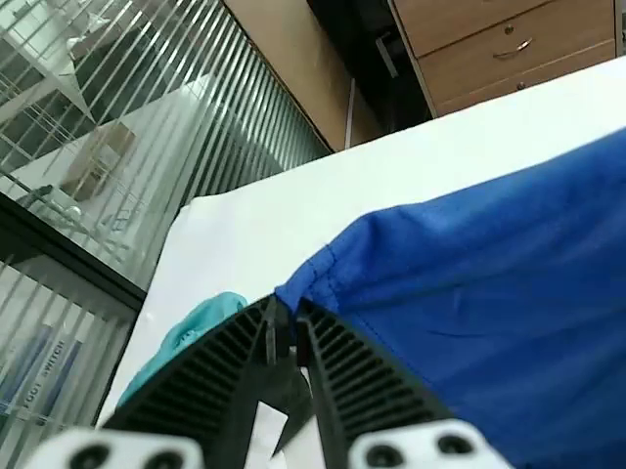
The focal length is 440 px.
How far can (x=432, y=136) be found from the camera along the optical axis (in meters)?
0.57

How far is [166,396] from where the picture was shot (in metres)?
0.09

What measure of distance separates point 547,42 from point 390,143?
3.391ft

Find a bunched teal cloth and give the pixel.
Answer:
(187,337)

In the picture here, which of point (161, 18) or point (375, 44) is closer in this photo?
point (161, 18)

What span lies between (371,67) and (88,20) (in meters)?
1.79

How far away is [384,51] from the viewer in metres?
2.39

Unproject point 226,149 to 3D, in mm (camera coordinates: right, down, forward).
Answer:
(-214, -211, 1095)

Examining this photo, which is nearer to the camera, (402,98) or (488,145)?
(488,145)

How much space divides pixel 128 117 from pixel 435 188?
24.68 inches

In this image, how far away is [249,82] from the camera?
1.32 meters

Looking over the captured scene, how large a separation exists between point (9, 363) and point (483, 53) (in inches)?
56.00

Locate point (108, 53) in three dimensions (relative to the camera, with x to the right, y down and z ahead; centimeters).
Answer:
(-40.3, -35.6, 87.2)

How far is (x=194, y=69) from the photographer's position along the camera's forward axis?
110.0 cm

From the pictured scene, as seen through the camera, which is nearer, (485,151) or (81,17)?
(485,151)

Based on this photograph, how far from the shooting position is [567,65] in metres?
1.36

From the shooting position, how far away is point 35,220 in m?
0.55

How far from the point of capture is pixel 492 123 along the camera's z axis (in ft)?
1.74

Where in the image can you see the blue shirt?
(489,283)
